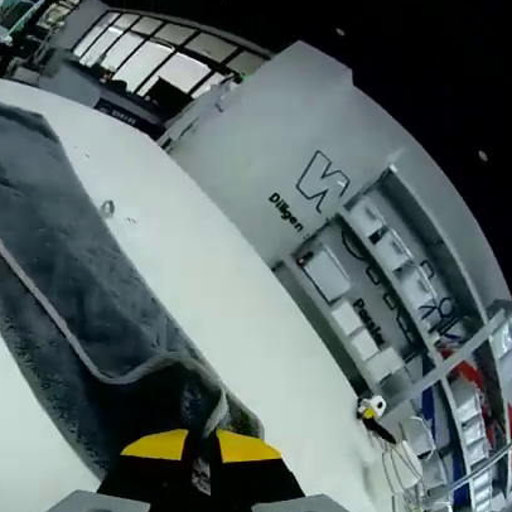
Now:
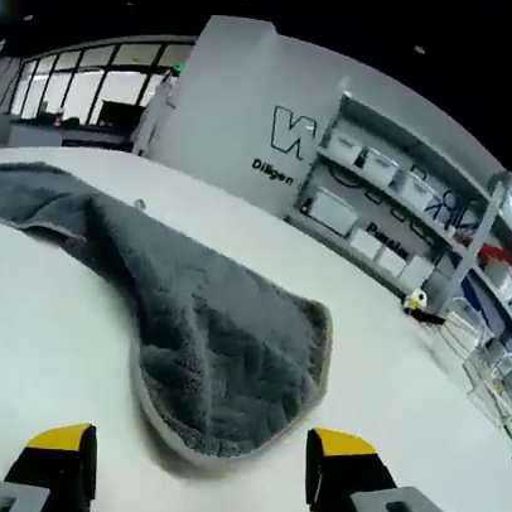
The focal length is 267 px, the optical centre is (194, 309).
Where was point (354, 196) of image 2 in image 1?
[355, 267]
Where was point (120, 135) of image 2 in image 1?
[158, 116]
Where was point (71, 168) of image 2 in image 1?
[66, 138]
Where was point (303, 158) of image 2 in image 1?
[322, 211]
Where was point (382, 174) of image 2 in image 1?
[392, 259]
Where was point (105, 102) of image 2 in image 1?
[160, 79]
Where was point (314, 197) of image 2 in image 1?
[316, 253]
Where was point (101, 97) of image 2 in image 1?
[159, 73]
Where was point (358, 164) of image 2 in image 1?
[373, 239]
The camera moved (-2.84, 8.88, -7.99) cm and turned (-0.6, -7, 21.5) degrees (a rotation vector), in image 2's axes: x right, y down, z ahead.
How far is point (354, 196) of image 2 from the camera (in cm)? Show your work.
In image 1: (355, 267)
Lens distortion: too large to triangulate
Depth by eye ≈ 202.6 cm
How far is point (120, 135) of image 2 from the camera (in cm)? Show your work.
In image 1: (158, 116)
Lens distortion: too large to triangulate
Depth by eye ≈ 228.2 cm
